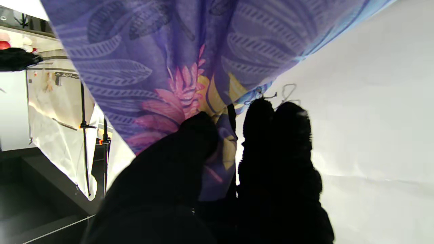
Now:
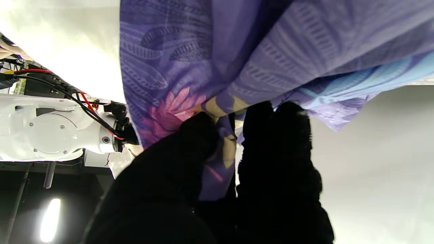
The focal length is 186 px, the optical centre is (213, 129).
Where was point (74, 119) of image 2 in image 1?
out of view
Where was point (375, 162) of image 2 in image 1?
[288, 79]
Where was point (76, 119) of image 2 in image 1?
out of view
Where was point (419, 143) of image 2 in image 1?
[320, 56]
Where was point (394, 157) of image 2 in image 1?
[302, 71]
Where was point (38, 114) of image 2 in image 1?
out of view
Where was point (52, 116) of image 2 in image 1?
out of view
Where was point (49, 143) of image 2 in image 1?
out of view
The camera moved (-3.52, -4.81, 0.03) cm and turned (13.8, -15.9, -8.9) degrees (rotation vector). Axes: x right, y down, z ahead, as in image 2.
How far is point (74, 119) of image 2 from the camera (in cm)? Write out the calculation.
In image 1: out of view, so can't triangulate
Depth ≈ 31.7 cm
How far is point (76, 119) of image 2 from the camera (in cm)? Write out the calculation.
In image 1: out of view, so can't triangulate
Depth ≈ 31.9 cm
